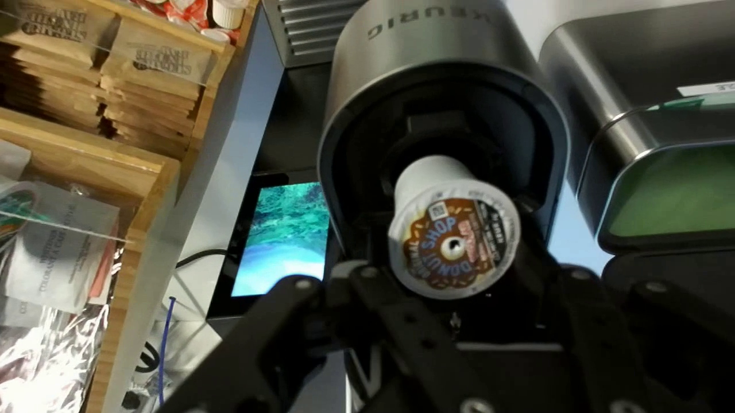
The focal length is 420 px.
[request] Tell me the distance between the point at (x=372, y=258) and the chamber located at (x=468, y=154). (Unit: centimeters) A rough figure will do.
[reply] approximately 9 cm
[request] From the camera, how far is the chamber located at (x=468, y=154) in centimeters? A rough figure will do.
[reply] approximately 20 cm
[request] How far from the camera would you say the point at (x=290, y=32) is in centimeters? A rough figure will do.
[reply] approximately 41 cm
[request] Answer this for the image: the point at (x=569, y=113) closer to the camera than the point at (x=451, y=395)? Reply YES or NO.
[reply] NO
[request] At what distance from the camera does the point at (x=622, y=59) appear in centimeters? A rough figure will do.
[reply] approximately 38 cm
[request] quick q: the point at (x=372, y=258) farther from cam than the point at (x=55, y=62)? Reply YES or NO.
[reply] NO
